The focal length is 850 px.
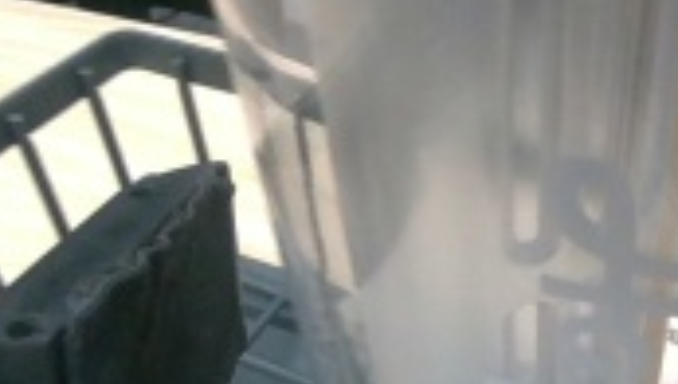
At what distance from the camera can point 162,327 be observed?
0.083 m

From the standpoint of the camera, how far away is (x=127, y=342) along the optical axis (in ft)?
0.254

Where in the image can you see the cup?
[542, 72]

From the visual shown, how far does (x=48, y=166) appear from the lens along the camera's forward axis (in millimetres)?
360

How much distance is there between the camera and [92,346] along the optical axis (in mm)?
72

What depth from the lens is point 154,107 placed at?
0.387 meters
